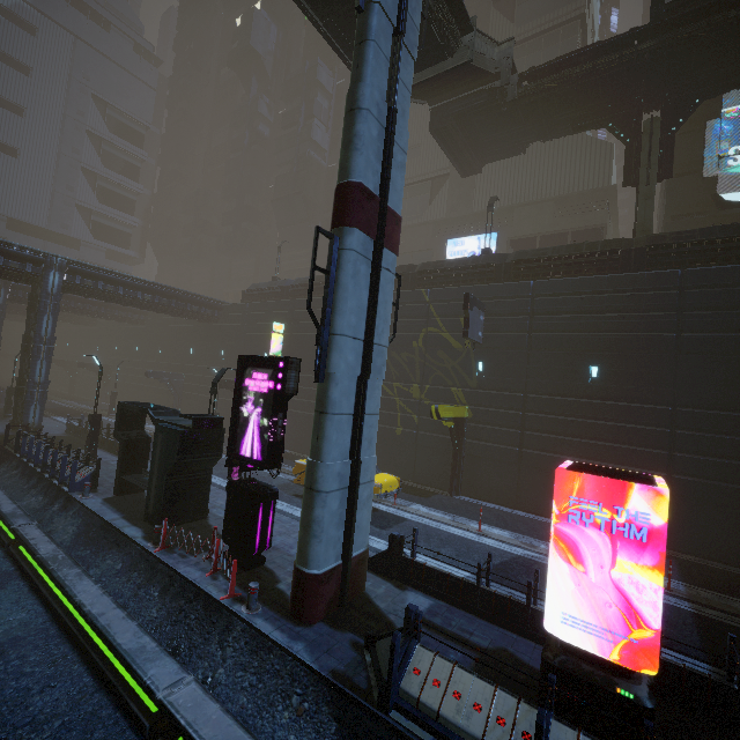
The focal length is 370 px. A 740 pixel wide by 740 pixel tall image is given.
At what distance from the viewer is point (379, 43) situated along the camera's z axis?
29.8ft

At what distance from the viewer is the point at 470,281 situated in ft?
73.3

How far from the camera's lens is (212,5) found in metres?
73.4

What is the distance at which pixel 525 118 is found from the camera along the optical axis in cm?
2319

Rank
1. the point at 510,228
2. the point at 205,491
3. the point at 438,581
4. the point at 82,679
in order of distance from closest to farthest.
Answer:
1. the point at 82,679
2. the point at 438,581
3. the point at 205,491
4. the point at 510,228

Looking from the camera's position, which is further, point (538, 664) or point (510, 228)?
point (510, 228)

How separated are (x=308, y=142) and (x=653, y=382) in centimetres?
4879

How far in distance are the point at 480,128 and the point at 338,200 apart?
837 inches

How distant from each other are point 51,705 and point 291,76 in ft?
214

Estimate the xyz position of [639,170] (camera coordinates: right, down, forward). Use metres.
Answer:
(14.47, -10.69, 19.83)

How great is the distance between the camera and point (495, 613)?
9.09 meters

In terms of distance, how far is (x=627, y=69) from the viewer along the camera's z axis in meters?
19.2

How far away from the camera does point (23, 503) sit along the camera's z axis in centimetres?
1555

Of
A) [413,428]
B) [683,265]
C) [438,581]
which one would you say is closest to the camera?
[438,581]

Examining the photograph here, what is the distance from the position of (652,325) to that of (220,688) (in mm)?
19770

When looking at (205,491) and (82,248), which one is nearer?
(205,491)

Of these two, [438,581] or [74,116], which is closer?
[438,581]

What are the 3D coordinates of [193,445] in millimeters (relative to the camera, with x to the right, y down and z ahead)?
(-6035, 2592, 12664)

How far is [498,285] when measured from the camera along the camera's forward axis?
67.1ft

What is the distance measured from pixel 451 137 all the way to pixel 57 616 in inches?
1170

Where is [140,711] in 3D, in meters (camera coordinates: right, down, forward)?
(-4.21, 6.27, 6.79)

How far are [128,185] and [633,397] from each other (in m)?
78.4

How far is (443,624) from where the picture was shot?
29.0ft
